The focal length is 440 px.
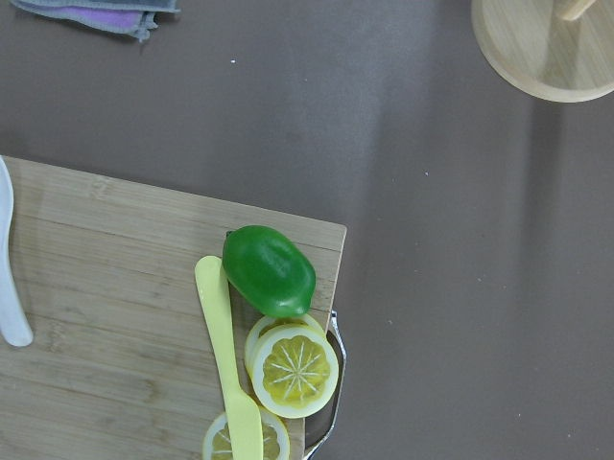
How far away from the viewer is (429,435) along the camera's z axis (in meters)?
0.322

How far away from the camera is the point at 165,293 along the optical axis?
1.042 ft

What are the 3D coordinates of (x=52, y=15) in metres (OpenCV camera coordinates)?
(-0.209, -0.174, 0.360)

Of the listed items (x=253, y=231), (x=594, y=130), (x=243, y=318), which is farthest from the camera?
(x=594, y=130)

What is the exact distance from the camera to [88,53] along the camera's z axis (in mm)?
361

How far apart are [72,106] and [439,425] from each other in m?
0.374

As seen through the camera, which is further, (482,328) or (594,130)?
(594,130)

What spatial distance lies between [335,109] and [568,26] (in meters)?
0.203

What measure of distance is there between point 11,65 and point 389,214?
32.8cm

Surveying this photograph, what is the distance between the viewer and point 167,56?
14.27 inches

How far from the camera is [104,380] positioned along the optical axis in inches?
12.13

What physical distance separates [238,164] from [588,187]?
0.279 metres

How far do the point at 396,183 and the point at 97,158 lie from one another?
9.29 inches

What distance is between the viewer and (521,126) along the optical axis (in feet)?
1.178

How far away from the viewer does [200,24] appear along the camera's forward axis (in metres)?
0.367

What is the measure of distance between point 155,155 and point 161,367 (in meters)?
0.161

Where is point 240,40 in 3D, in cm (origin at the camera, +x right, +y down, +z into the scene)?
(-5.6, -15.5, 36.6)

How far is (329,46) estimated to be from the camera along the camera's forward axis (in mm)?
367

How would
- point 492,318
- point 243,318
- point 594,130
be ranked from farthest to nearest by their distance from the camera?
point 594,130 → point 492,318 → point 243,318

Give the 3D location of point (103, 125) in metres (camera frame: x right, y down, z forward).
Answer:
(-0.163, -0.082, 0.352)

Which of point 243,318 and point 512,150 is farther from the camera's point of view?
point 512,150

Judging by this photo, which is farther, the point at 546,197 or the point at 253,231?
the point at 546,197

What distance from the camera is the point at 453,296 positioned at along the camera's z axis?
337mm
